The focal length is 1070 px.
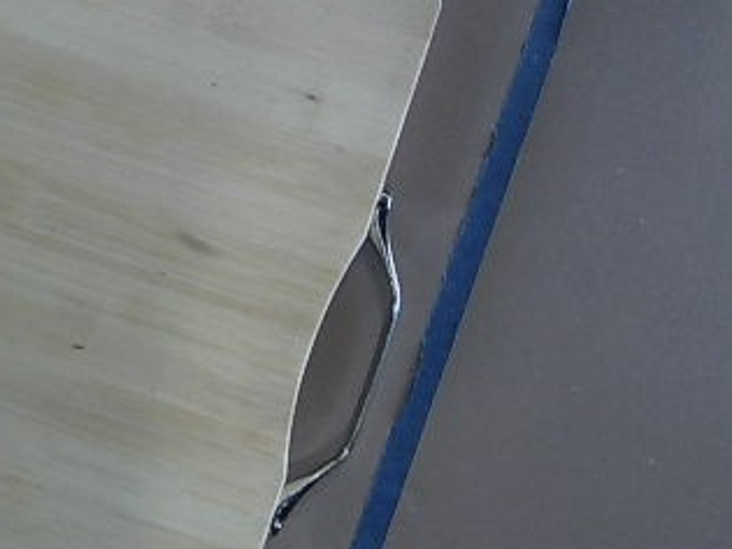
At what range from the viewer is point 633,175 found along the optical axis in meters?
0.354

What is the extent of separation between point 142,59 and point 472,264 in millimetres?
124

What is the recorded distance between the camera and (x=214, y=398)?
339mm

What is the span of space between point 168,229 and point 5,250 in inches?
2.02

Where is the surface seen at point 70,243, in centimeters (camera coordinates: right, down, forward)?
(-9.2, -1.0, 32.9)

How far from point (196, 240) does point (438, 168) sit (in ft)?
0.266

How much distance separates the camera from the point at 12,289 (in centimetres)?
32.9

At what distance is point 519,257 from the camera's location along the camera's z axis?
355 mm

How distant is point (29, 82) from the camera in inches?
12.70

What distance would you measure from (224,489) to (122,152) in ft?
0.365

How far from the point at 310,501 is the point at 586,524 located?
0.299ft

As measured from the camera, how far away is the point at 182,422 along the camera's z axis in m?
0.339

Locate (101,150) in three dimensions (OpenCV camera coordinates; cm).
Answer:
(-8.2, -3.8, 32.7)

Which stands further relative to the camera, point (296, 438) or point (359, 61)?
point (296, 438)

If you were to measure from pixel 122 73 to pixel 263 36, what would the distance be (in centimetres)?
4.5

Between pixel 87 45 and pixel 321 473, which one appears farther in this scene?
pixel 321 473

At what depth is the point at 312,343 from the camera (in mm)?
340

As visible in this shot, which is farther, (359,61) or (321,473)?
(321,473)

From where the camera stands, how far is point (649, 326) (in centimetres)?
36.1

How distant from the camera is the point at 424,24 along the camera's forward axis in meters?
0.331

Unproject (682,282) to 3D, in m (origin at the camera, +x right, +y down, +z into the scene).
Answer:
(0.102, 0.002, 0.360)
